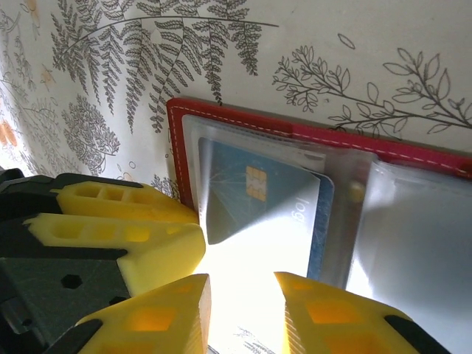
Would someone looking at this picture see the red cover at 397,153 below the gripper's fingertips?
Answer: No.
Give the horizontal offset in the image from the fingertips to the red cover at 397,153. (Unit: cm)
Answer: Right: 4.1 centimeters.
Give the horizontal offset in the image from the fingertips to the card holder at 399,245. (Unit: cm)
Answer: Right: 4.4 centimeters.
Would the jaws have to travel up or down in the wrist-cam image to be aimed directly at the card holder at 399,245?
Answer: Up.
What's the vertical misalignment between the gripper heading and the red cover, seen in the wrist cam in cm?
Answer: Up: 4.5 centimeters.
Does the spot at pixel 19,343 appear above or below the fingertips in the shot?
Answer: Below.
